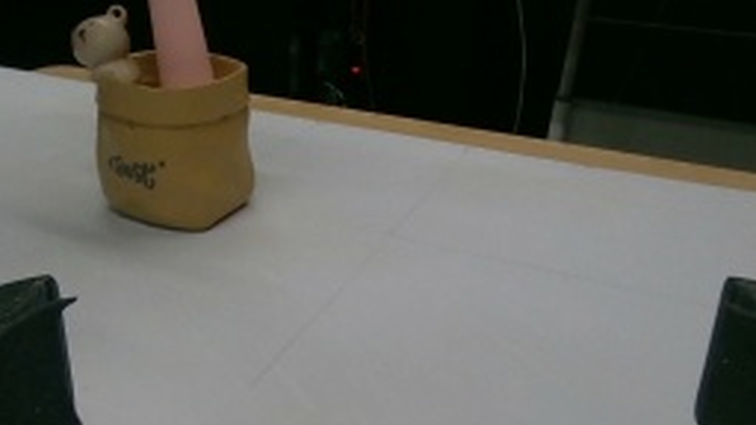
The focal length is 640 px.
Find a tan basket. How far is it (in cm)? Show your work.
Pixel: (172, 131)
Edges: (98, 140), (246, 140)
Apparent span = 246 - 98 = 148 px
Actual span ~ 7.5 cm
Distance = focal length * actual span / apparent span = 640 * 7.5 / 148 = 32.4 cm
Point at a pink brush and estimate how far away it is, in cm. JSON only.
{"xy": [184, 66], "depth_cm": 31.8}
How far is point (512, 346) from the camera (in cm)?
25.5
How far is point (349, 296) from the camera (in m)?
0.286
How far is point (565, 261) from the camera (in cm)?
31.3
